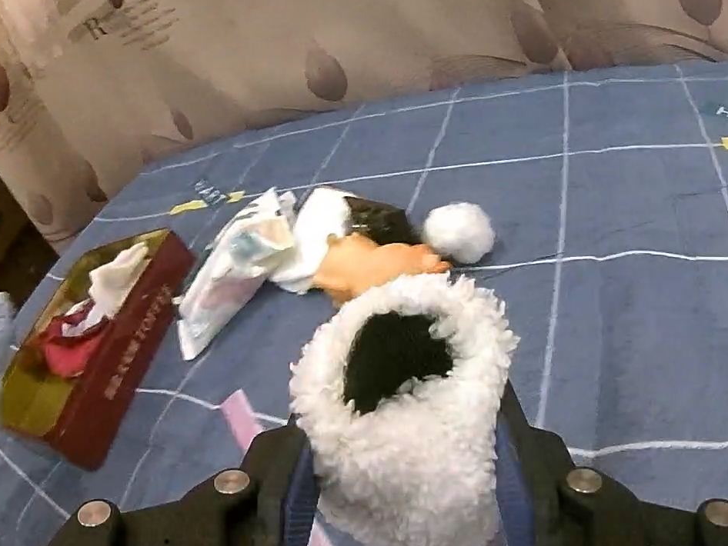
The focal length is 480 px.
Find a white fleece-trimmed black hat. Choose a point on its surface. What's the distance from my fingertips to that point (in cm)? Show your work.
Where the fingertips would meet: pixel (412, 401), depth ≈ 12.9 cm
White fleece-trimmed black hat: pixel (411, 409), depth ≈ 11.2 cm
Forward = object depth − fingertip depth = 11.2 − 12.9 = -1.7 cm
Right of the fingertips ≈ 0.0 cm
Down from the fingertips ≈ -0.3 cm
Total distance = √(forward² + right² + down²) = √((-1.7)² + 0.0² + (-0.3)²) = 1.7 cm
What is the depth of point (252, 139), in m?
0.625
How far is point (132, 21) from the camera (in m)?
0.511
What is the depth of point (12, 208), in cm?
82.2
